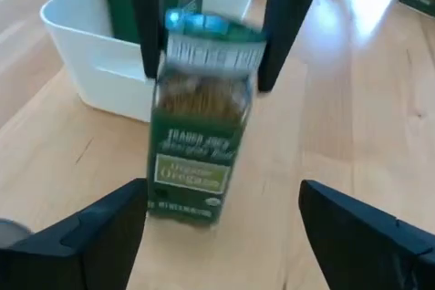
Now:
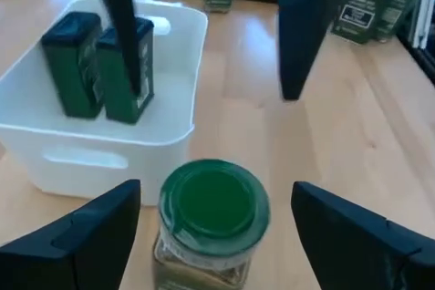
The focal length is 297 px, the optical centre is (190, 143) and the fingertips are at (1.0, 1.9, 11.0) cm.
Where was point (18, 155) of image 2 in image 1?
[70, 61]
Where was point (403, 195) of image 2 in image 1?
out of view
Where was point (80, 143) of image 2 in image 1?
[124, 51]
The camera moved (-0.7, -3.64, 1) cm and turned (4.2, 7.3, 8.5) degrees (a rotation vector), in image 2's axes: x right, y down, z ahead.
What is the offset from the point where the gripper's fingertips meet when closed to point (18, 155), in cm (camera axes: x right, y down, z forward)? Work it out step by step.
Match in image 1: (70, 61)
Lens distortion: small
Without the rotation = (70, 61) rotated by (-4.2, -7.3, -8.5) degrees = (16, 102)
Shift in y = 102 - 155 = -53 px
Pixels from centre = 102 - 143 = -41 px
Depth = (focal length · move down - pixels from centre · move ahead) / shift = (297 · (-3.64) - (-41) · 1) / (-53) = (-1081.08 - (-41)) / (-53) = -1040.08 / (-53) = 19.6 cm
Right of the camera = (x - centre x) · depth / focal length = (18 - 190) · 19.6 / 297 = -11.4 cm
Down from the camera = (y - centre y) · depth / focal length = (155 - 143) · 19.6 / 297 = 0.8 cm
Offset = (right, down, depth) - fingertips = (-11.4, 0.8, 19.6) - (1.0, 1.9, 11.0) = (-12.4, -1.1, 8.6) cm
Between the fingers? no
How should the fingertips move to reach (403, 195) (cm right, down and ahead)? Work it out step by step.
Match in image 1: out of view, so can't triangulate
Depth ≈ 26.1 cm
Right of the camera ≈ 19.0 cm
Down from the camera ≈ 4.7 cm
Offset = (right, down, depth) - fingertips = (19.0, 4.7, 26.1) - (1.0, 1.9, 11.0) = (18.0, 2.8, 15.1) cm
Between the fingers? no
